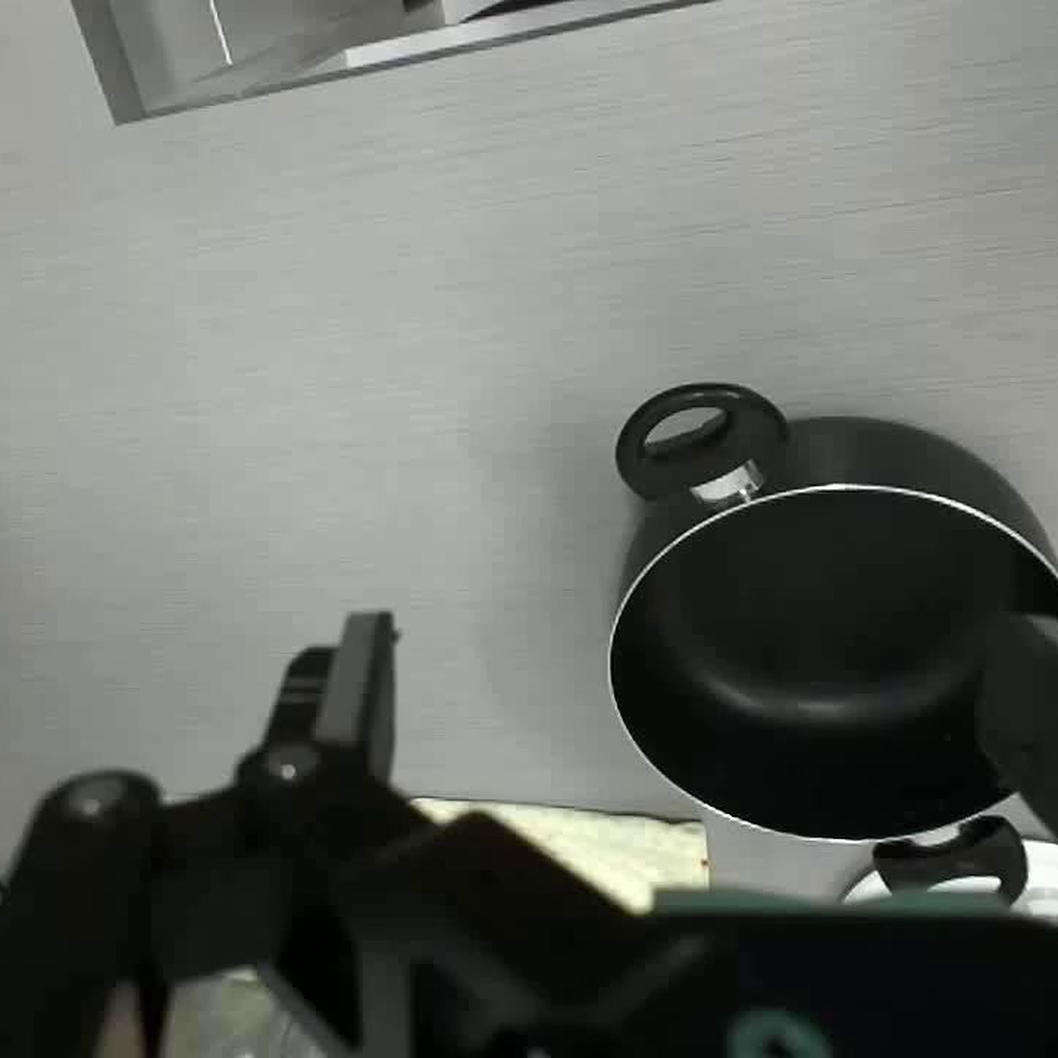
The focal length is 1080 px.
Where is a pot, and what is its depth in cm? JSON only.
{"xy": [836, 545], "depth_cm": 65.8}
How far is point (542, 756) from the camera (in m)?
0.812
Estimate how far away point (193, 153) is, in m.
0.619
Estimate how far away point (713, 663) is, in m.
0.715
